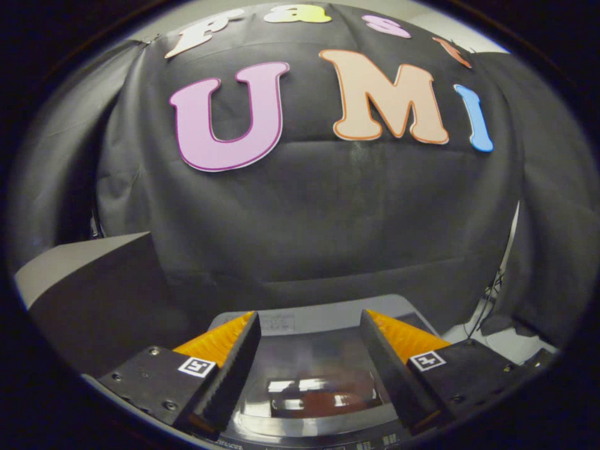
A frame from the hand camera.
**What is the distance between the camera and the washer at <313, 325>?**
Approx. 300 mm.

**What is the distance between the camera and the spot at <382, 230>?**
Approx. 466 mm.

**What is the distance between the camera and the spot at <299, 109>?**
Approx. 366 mm.

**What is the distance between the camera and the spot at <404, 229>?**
Approx. 466 mm.

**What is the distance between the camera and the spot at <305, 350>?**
Approx. 249 mm.

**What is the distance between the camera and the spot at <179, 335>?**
Approx. 224 mm.

